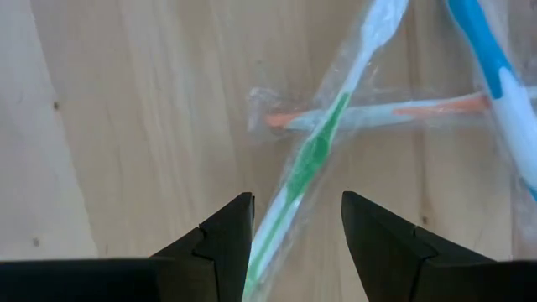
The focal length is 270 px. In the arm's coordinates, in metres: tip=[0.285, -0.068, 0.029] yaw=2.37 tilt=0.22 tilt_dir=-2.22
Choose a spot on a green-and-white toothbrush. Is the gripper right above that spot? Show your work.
Green-and-white toothbrush: pixel (315, 155)
Where the gripper would land: (292, 180)
Gap right in the image ≈ 0.012 m
Gap up in the image ≈ 0.014 m
Image right, in the arm's axes = (cos(yaw), sin(yaw)) = (cos(2.37), sin(2.37)) = (-0.717, 0.697)
Image up, in the arm's axes = (-sin(yaw), cos(yaw)) = (-0.697, -0.717)
Move = gap right · image right + gap up · image up = 0.012 · (-0.717, 0.697) + 0.014 · (-0.697, -0.717) = (-0.018, -0.002) m
New position = tip + move = (0.285, -0.068) + (-0.018, -0.002) = (0.267, -0.070) m
Distance to move = √((-0.018)² + (-0.002)²) = 0.018 m
Lined up (within 0.02 m)? 0.018 < 0.02, so yes
